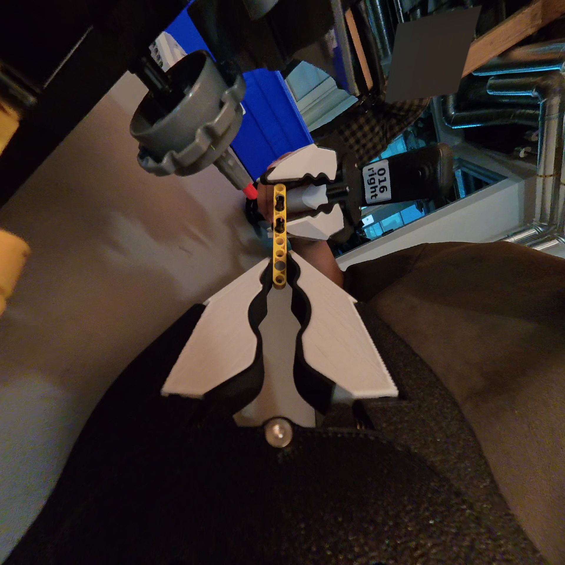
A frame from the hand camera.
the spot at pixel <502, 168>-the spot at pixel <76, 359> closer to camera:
spot at pixel <76, 359>
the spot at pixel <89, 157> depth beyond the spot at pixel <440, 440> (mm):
81
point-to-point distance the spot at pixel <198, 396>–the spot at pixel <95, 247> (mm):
101
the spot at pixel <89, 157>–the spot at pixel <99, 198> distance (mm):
28
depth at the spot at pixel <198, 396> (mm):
63
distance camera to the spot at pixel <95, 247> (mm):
118
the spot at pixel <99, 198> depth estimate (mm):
130
